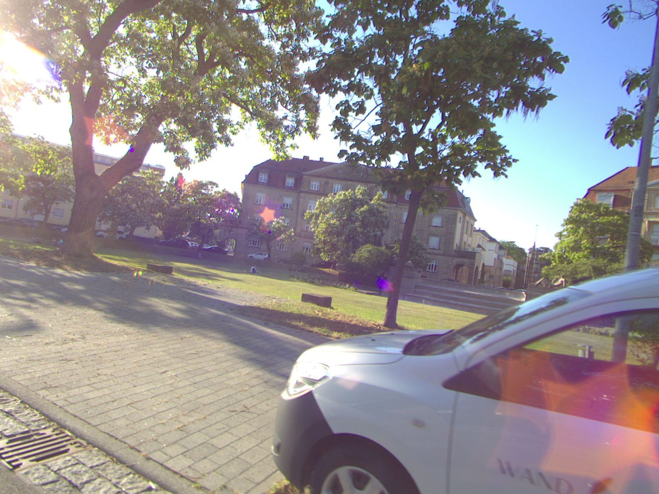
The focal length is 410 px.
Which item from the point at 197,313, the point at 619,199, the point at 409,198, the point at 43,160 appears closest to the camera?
the point at 197,313

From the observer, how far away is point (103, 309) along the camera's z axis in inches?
283

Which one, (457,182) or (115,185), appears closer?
(457,182)

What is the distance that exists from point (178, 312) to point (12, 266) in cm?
674

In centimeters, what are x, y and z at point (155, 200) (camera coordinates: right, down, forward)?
(-2501, -643, 5747)

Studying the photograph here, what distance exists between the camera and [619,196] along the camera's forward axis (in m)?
63.4

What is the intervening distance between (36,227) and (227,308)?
221ft

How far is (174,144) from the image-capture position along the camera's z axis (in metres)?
12.9

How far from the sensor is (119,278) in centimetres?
1151

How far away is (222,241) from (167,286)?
68.5 metres

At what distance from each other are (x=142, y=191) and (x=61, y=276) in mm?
49586

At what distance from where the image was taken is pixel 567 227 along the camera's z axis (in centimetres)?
5318

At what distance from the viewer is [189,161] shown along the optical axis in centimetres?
1430

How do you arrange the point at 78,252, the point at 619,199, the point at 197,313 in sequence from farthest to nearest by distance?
the point at 619,199
the point at 78,252
the point at 197,313

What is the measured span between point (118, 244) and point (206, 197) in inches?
539

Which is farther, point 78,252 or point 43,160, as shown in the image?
point 43,160

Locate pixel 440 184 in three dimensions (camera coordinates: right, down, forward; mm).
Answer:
(2227, -1205, 8326)

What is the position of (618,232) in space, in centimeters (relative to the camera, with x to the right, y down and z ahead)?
(3062, -144, 4500)

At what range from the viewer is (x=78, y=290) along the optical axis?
8.75 m

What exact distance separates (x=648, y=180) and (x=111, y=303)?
8.82 m

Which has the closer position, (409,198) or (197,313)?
(197,313)

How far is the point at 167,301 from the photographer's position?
8709 mm

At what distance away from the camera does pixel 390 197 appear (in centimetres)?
795
